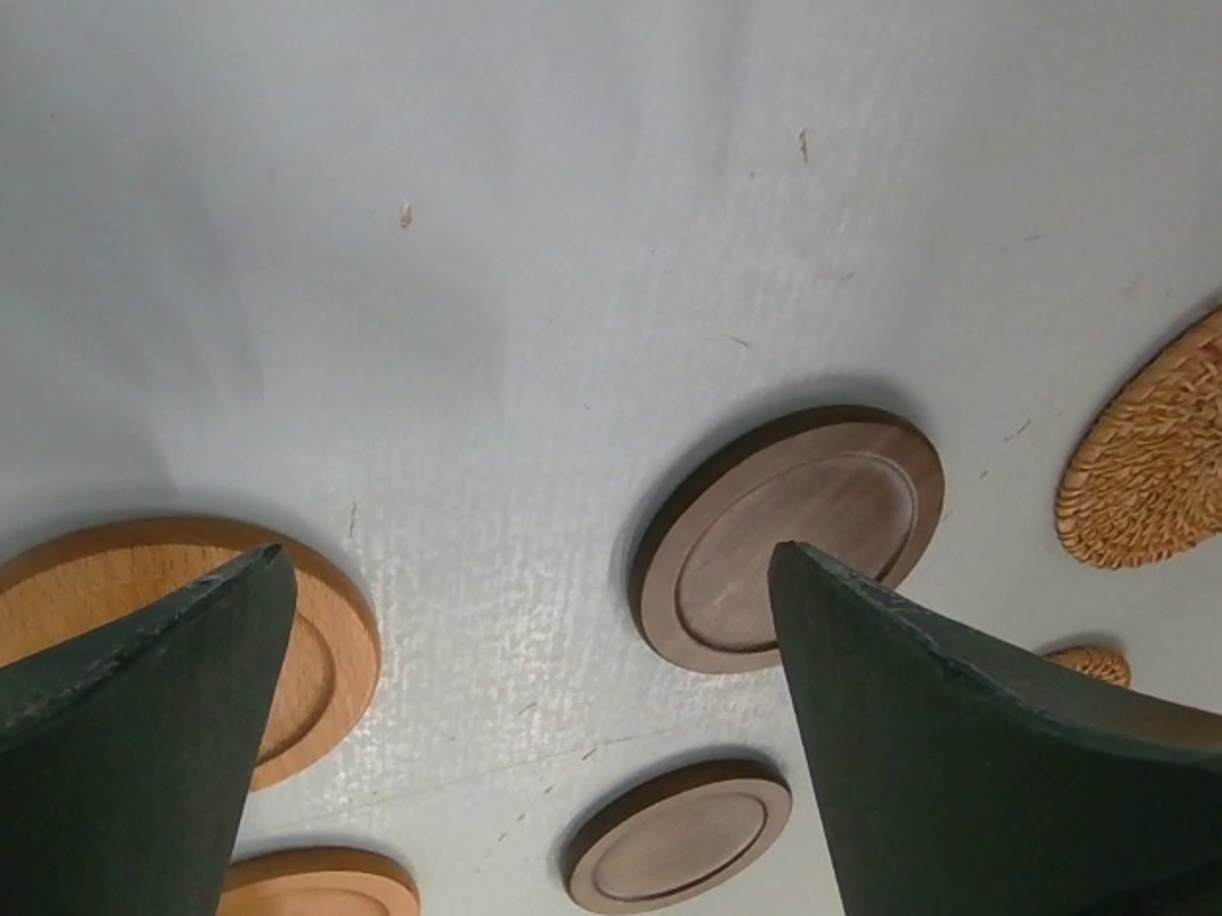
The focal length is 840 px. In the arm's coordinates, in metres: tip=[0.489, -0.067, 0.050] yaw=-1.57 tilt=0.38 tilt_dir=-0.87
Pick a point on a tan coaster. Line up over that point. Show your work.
Tan coaster: pixel (99, 572)
Where the gripper would land: (480, 450)
Gap right in the picture: about -0.077 m
Gap up in the picture: about -0.009 m
Picture right, in the arm's axes = (cos(yaw), sin(yaw)) = (cos(-1.57), sin(-1.57)) = (0.001, -1.000)
Picture up, in the arm's axes = (-sin(yaw), cos(yaw)) = (1.000, 0.001)
Move = gap right * picture right + gap up * picture up = -0.077 * (0.001, -1.000) + (-0.009) * (1.000, 0.001) = (-0.009, 0.077) m
Goal = tip + move = (0.489, -0.067) + (-0.009, 0.077) = (0.480, 0.010) m
Length of the move = sqrt((-0.009)^2 + 0.077^2) = 0.078 m
Lined up before the move (within 0.02 m)? 0.078 >= 0.02, so no
